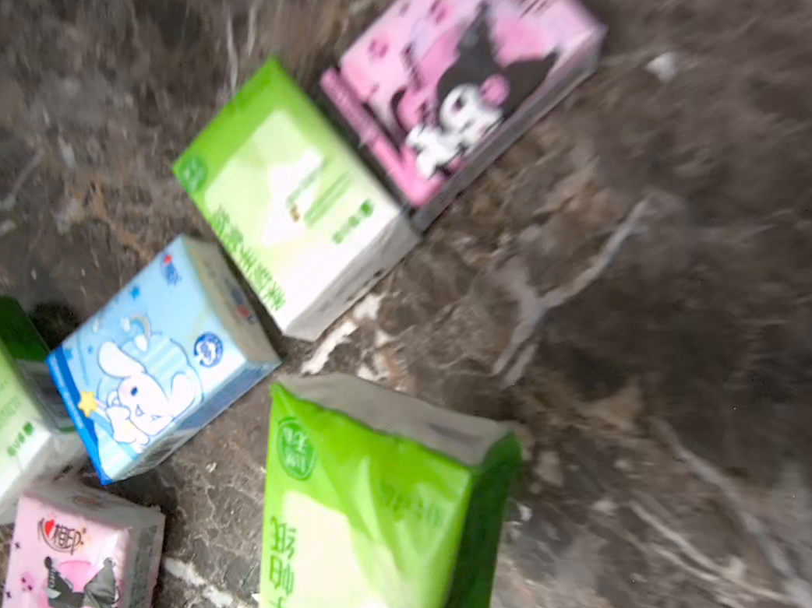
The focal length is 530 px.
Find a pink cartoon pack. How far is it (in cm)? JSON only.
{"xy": [488, 38], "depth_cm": 15.4}
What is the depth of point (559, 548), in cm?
17.1
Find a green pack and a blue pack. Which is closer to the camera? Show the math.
Green pack: at (389, 473), depth ~ 9.5 cm
Blue pack: at (171, 349), depth ~ 18.1 cm
Compare the depths: 9.5 < 18.1
Answer: green pack
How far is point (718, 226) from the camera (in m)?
0.162
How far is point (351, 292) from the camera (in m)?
0.180
